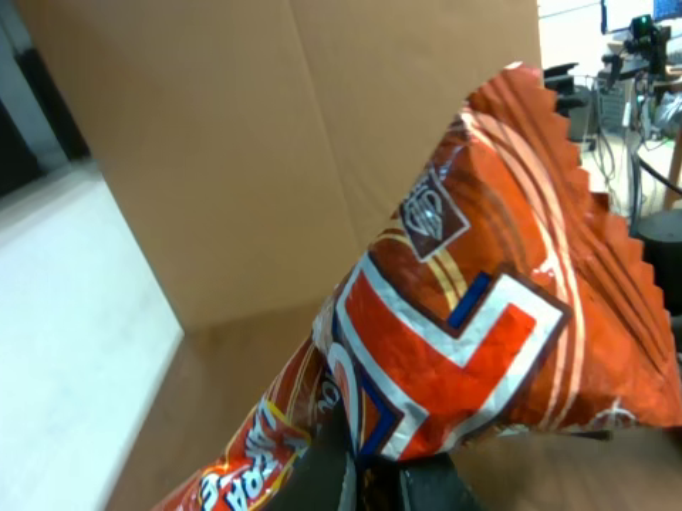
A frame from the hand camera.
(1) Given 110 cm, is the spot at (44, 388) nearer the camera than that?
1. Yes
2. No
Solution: 1
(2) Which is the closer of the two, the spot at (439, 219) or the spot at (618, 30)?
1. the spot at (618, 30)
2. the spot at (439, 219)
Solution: 2
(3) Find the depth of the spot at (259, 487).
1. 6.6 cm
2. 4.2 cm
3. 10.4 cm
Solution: 3
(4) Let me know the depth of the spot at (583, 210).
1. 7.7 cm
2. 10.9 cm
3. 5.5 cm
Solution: 1
